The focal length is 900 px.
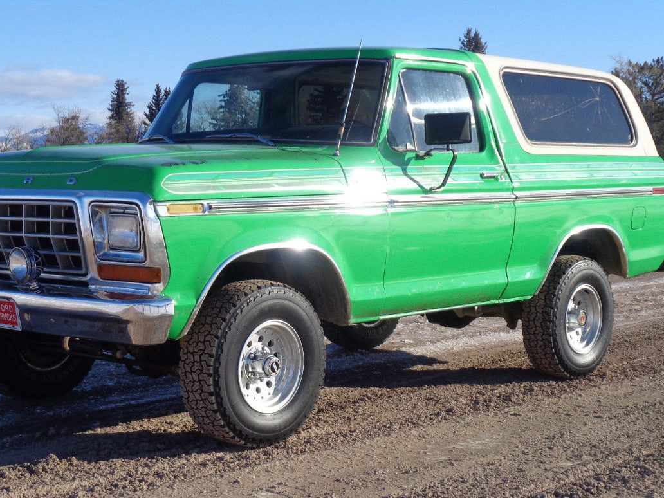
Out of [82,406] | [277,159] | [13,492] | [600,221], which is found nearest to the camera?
[13,492]

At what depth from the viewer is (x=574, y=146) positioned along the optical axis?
264 inches

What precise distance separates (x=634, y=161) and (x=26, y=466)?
5069 mm

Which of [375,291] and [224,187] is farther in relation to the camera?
[375,291]

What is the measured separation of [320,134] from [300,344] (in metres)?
1.30

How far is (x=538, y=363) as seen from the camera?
21.3 feet

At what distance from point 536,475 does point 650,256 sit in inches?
137

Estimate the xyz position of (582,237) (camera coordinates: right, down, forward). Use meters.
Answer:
(1.88, -0.09, 6.84)

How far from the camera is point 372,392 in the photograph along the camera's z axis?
6113 millimetres

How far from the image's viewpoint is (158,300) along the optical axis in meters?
4.12

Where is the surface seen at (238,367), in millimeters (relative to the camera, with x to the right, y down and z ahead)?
(-469, 590, 4511)

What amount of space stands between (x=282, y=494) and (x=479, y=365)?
3262 millimetres

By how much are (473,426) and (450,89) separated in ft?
7.07

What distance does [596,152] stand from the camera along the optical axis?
6879 mm

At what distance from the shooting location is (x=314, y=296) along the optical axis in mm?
5174

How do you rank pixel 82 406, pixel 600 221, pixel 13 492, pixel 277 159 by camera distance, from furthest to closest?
pixel 600 221 → pixel 82 406 → pixel 277 159 → pixel 13 492

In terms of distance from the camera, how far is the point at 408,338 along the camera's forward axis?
26.7 ft

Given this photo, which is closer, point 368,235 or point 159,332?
point 159,332

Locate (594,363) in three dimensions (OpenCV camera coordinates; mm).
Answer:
(1942, 844, 6737)

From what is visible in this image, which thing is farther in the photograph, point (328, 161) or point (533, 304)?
point (533, 304)

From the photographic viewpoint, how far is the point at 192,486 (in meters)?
4.11

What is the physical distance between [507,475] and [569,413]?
4.57 ft

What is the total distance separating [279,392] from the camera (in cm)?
485
